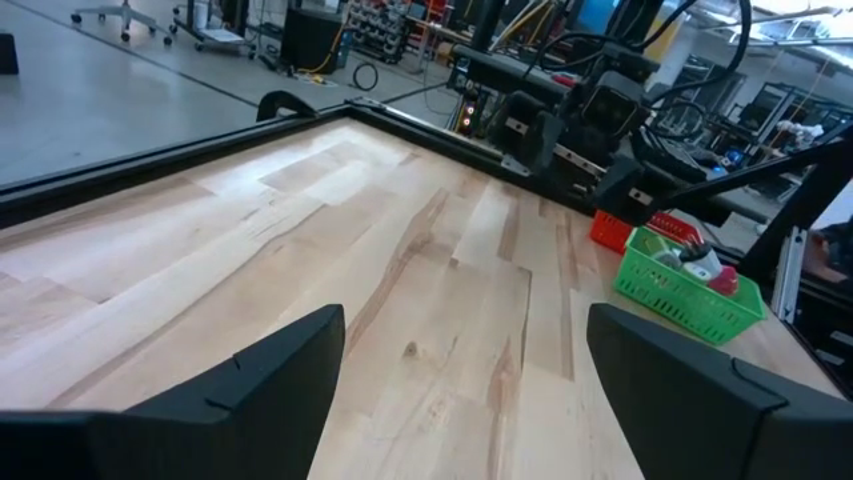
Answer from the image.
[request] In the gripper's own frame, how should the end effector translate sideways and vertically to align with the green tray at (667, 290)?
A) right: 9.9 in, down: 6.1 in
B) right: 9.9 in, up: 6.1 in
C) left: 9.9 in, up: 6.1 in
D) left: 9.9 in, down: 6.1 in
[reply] A) right: 9.9 in, down: 6.1 in
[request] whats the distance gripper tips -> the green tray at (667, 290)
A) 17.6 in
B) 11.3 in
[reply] A) 17.6 in
